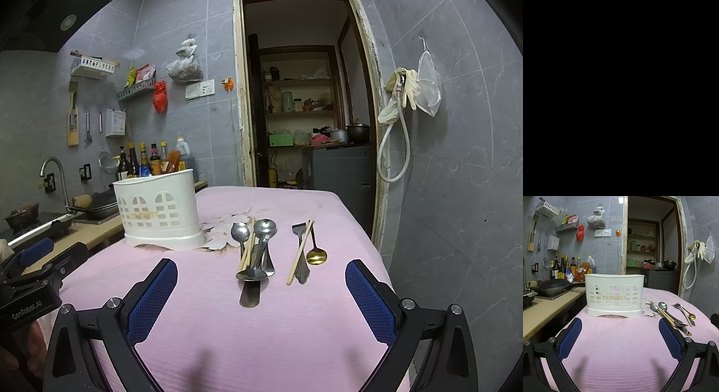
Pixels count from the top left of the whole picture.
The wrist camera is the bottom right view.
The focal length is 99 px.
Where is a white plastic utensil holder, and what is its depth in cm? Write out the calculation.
Pixel: (614, 295)
Edges: (586, 295), (642, 296)
Size in pixels = sqrt((642 - 586)^2 + (296 - 295)^2) = 56 px
Actual size: about 17.4 cm
Distance = focal length * actual size / size in pixels = 99 * 17.4 / 56 = 30.8 cm
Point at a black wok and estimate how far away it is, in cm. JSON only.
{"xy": [554, 287], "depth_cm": 50.8}
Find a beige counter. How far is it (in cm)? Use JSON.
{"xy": [537, 311], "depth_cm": 26.9}
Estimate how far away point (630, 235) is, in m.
1.990
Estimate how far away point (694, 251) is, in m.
0.738
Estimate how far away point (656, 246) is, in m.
1.989
